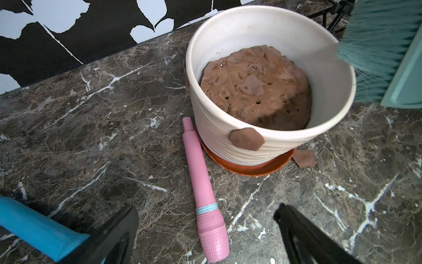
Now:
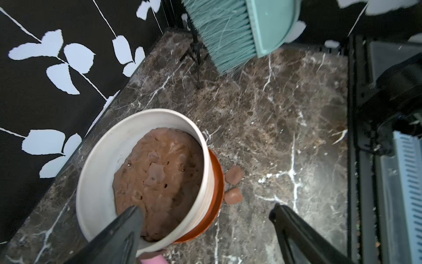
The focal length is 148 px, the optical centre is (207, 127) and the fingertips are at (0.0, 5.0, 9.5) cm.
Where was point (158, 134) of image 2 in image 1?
[270, 53]
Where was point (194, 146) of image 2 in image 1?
[306, 87]
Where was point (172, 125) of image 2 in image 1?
[292, 51]
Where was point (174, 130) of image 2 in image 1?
[289, 60]
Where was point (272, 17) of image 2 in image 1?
out of view
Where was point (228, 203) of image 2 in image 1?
[281, 177]
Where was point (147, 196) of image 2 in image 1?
[235, 100]
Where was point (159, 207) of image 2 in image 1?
[244, 116]
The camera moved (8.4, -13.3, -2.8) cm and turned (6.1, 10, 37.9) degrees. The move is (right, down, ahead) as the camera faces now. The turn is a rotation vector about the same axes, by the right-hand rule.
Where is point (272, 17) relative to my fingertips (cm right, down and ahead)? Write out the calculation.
Match in image 1: out of view, so can't triangulate
Depth by eye ≈ 17.5 cm
Right of the camera ≈ 7.7 cm
Down from the camera ≈ -12.2 cm
Offset = (right, down, depth) − fingertips = (7.7, -12.2, 17.5) − (0.0, 5.0, 9.5) = (7.7, -17.2, 8.0) cm
Would closing now pinch that exact spot? no
